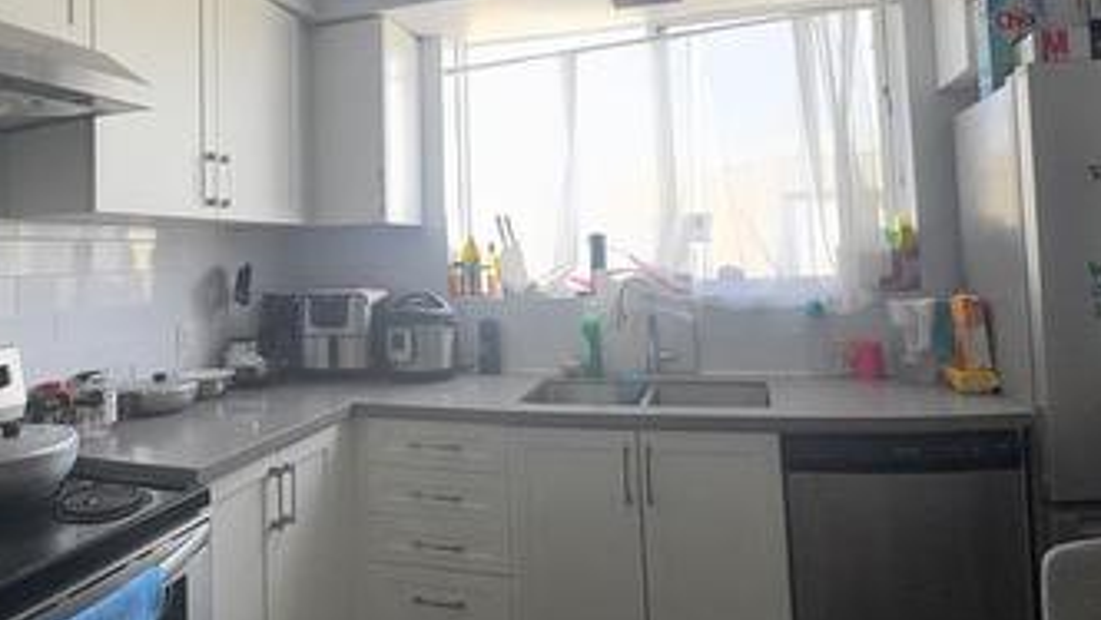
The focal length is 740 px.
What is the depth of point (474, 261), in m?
2.805
